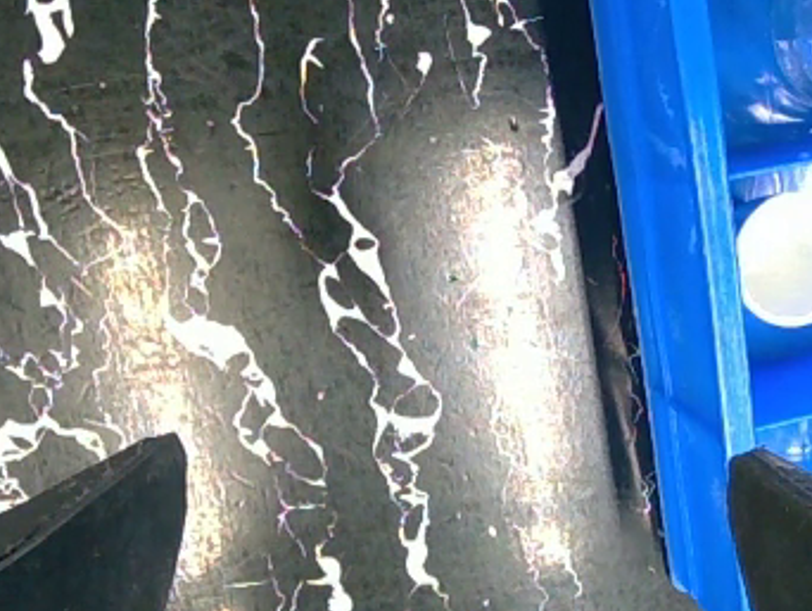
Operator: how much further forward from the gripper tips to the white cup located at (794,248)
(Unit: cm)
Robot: Around 14.3 centimetres forward.
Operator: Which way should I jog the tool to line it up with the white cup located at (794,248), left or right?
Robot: Going by the photo, right.
